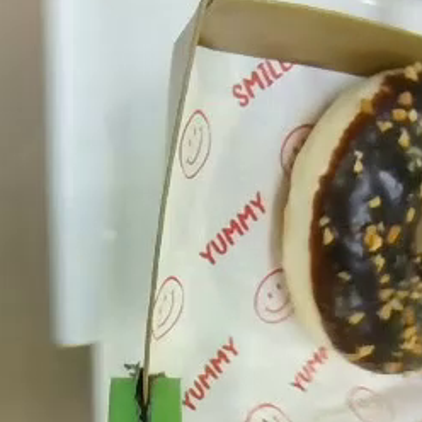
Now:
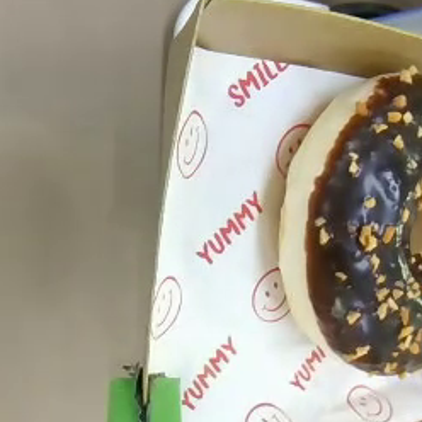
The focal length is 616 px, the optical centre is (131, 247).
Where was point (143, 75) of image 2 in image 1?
[20, 76]
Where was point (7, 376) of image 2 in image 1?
out of view
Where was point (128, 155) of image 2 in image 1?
out of view
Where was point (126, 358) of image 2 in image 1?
out of view
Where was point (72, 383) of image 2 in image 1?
out of view
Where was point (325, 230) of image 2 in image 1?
moved
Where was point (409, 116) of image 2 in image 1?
moved
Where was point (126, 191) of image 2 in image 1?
out of view
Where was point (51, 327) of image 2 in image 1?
out of view
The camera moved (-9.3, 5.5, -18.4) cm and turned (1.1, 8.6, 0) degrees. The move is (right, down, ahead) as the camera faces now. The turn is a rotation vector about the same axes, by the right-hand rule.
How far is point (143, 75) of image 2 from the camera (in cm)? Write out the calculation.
Match in image 1: (20, 76)
Lens distortion: too large to triangulate
Estimated depth ≈ 42.9 cm
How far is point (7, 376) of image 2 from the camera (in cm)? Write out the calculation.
Match in image 1: out of view, so can't triangulate
Estimated depth ≈ 42.1 cm
